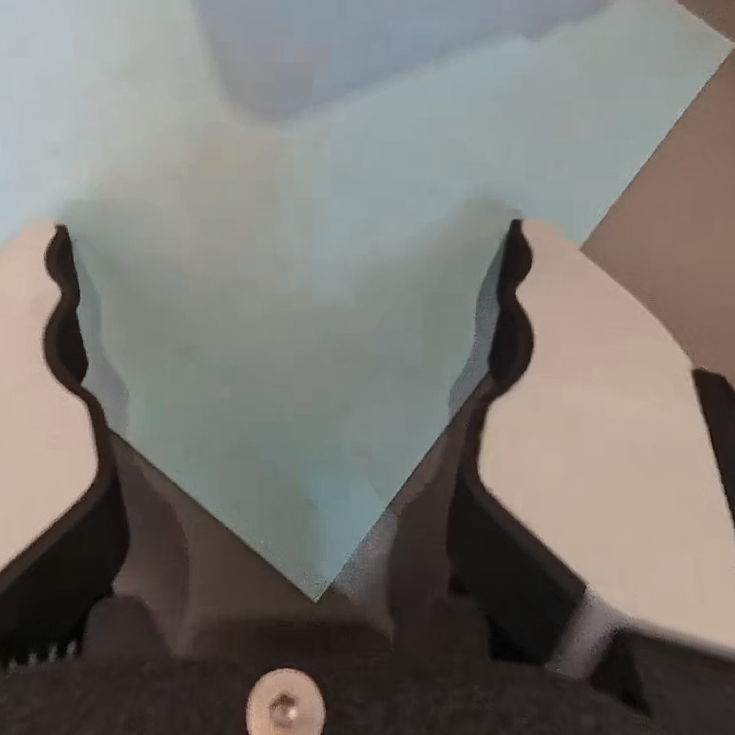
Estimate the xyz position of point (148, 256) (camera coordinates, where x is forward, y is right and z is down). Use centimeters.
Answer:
(13.5, -4.9, -2.5)

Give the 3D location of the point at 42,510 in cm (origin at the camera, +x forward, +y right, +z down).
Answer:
(6.8, -3.5, 1.4)

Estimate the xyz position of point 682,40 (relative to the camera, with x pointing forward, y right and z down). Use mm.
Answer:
(147, 71, -77)

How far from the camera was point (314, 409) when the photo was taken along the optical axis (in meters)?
0.140

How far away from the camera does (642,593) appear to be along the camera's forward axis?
69 millimetres

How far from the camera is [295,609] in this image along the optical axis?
0.141 metres

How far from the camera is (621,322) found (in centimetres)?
10.0

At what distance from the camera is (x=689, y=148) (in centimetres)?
14.8

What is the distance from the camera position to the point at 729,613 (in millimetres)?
68

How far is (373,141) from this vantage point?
140 millimetres

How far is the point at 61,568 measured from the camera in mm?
68

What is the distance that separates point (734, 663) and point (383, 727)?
33 millimetres

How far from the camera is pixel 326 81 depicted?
138mm
